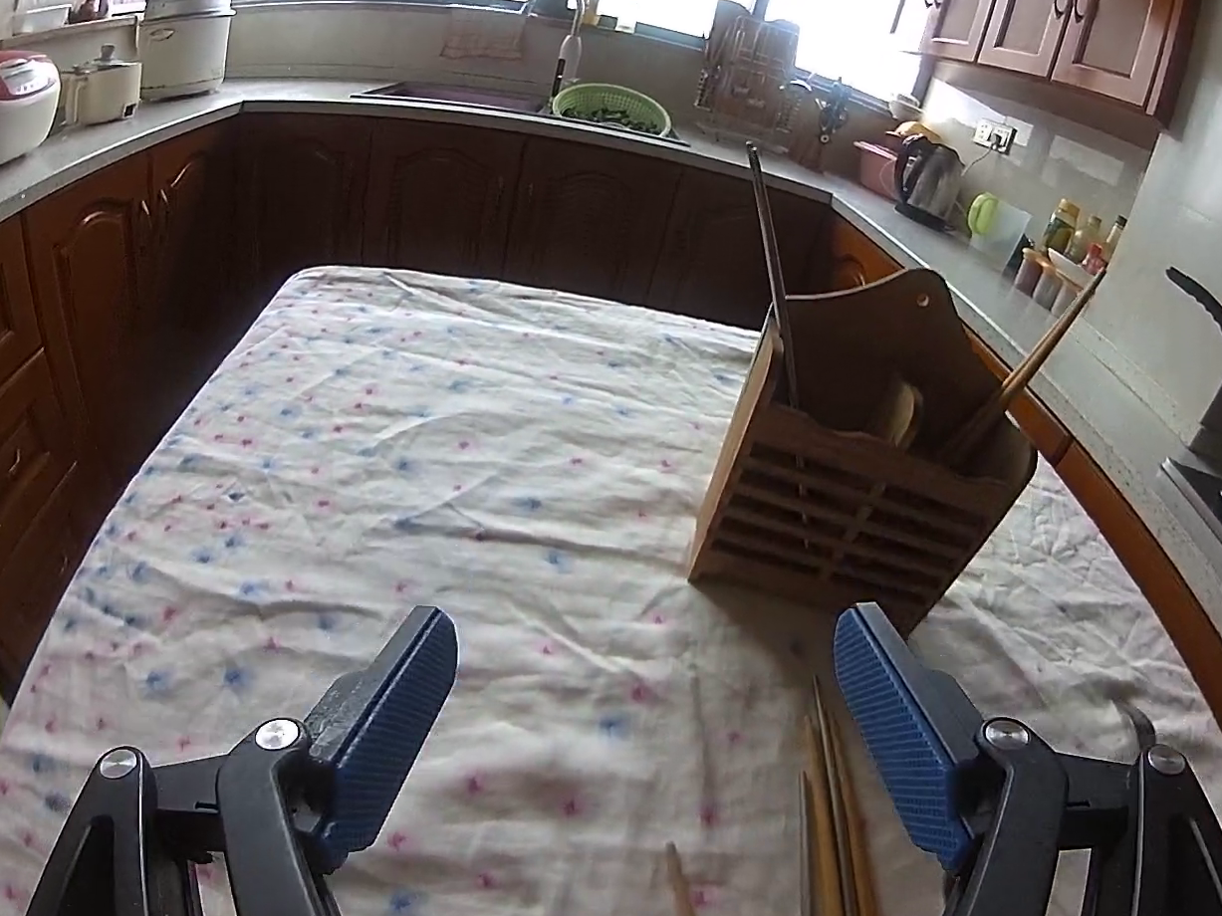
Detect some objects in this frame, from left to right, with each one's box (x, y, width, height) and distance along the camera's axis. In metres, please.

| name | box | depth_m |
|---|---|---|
| green plastic colander | [552, 83, 119, 54] | 1.440 |
| wooden utensil holder | [687, 270, 350, 363] | 0.290 |
| black electric kettle | [895, 133, 69, 98] | 1.340 |
| wooden chopstick | [935, 270, 171, 197] | 0.298 |
| seasoning bottle | [1014, 248, 32, 48] | 1.073 |
| seasoning bottle | [1041, 199, 39, 53] | 1.122 |

